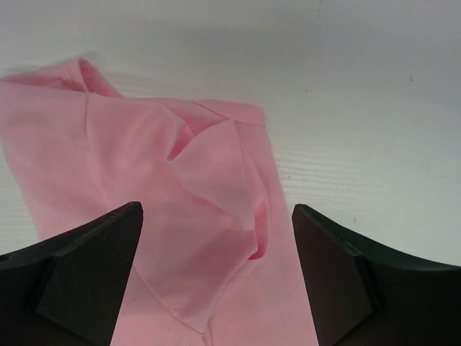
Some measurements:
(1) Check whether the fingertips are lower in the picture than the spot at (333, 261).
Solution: No.
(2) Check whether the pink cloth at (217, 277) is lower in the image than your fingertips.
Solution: Yes.
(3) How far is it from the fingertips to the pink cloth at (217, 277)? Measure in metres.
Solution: Measured at the fingertips, my distance to the pink cloth at (217, 277) is 0.09 metres.
